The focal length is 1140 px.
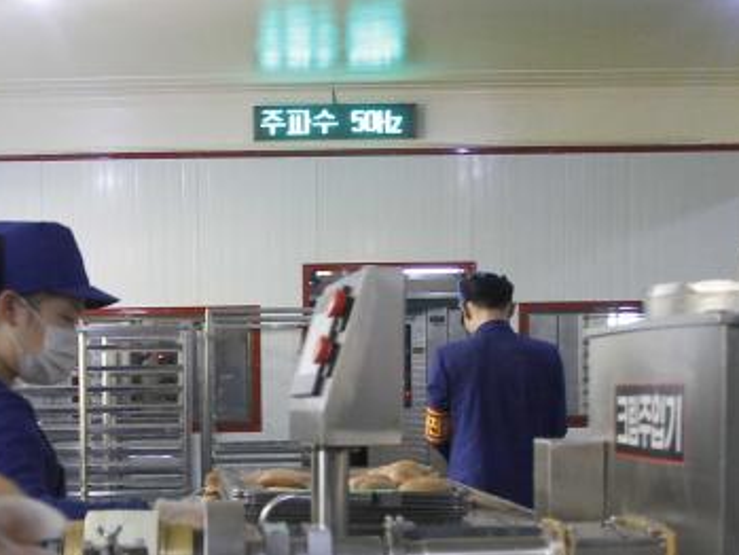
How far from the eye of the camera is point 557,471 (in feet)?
5.98

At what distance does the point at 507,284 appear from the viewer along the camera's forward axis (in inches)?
211

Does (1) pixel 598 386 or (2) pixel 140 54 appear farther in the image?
(2) pixel 140 54

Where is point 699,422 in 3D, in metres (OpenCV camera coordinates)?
(0.37, 0.17, 1.38)

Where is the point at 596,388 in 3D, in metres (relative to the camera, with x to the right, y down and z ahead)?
(0.33, 0.17, 1.76)

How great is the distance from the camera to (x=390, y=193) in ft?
26.1

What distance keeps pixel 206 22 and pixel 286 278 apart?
1917mm

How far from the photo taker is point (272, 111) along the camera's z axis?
305 inches

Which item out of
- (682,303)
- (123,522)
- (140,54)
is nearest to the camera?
(123,522)

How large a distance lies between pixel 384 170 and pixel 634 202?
1.71 m

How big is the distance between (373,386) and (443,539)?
23 cm

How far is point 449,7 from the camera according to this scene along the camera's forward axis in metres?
6.64

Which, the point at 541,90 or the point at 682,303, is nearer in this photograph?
the point at 682,303

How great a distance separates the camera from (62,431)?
18.7 ft

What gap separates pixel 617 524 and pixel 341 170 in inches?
259

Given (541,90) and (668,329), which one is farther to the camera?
(541,90)

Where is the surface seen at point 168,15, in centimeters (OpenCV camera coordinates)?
(-114, -144, 646)

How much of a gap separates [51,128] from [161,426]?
9.64 feet

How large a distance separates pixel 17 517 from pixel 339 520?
0.62 m

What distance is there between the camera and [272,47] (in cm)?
716

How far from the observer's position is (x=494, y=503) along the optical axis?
9.38 feet

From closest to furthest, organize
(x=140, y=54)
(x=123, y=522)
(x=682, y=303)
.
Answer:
(x=123, y=522)
(x=682, y=303)
(x=140, y=54)

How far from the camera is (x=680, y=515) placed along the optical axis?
1.41 m
